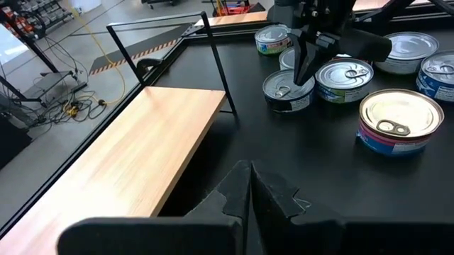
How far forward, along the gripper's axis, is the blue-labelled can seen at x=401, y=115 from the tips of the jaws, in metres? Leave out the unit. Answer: 0.172
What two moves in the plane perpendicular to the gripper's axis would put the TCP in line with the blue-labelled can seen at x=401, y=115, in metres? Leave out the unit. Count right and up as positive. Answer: 0.200, -0.024
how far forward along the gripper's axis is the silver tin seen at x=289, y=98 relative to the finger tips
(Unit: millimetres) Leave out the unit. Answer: 267
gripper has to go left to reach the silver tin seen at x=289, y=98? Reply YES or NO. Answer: NO
